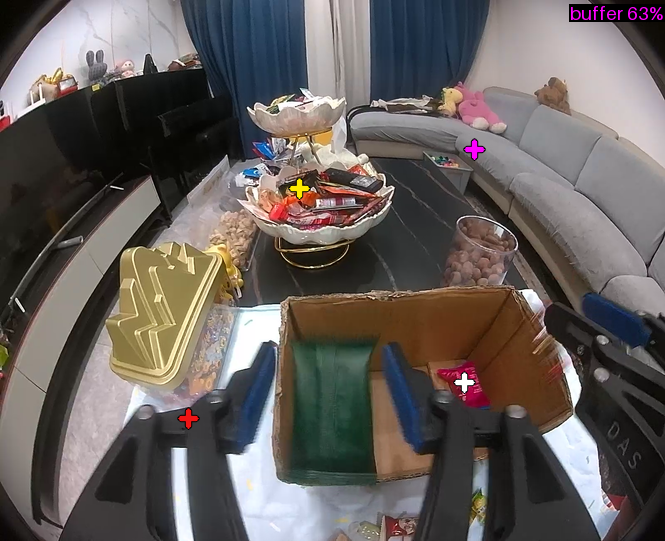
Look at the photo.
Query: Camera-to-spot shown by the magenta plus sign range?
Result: 124.8 cm.
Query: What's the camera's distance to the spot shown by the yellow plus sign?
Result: 49.9 cm.
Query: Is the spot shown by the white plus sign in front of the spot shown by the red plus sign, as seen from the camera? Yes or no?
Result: No.
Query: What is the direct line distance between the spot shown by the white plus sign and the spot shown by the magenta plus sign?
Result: 156.6 cm.
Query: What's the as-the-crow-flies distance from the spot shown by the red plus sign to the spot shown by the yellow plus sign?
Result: 49.6 cm.
